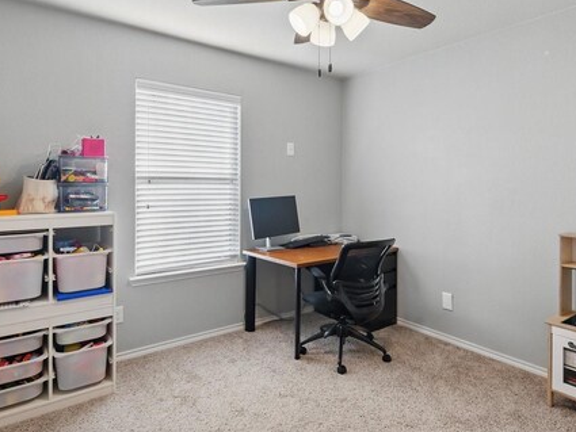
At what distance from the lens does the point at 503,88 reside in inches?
113

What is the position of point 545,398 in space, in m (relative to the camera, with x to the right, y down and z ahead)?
(1.58, 1.11, 2.48)

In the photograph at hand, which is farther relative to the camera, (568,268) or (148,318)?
(148,318)

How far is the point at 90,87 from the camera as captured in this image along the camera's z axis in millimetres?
2847

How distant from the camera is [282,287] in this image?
12.9ft

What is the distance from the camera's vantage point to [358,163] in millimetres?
4128

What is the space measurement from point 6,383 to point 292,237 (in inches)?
93.9

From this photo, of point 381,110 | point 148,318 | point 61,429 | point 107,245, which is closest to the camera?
point 61,429

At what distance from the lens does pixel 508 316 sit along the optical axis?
9.69 ft

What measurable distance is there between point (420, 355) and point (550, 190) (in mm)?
1535

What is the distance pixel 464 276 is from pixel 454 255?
0.19m

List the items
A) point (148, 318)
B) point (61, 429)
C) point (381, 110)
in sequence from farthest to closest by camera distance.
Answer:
point (381, 110), point (148, 318), point (61, 429)

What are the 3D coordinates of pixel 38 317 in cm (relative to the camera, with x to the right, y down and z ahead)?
(-143, 57, 241)

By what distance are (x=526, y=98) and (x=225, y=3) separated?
7.17ft

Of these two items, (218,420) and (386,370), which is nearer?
(218,420)

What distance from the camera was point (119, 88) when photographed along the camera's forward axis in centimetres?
297

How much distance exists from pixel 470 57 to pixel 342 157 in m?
1.65

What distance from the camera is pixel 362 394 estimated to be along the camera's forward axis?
2.58 metres

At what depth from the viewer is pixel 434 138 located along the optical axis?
3.39 m

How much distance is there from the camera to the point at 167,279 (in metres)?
3.29

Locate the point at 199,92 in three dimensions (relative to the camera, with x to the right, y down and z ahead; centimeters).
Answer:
(-74, -104, 333)

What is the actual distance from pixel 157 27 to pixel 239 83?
2.72ft

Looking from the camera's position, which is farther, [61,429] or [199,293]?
[199,293]
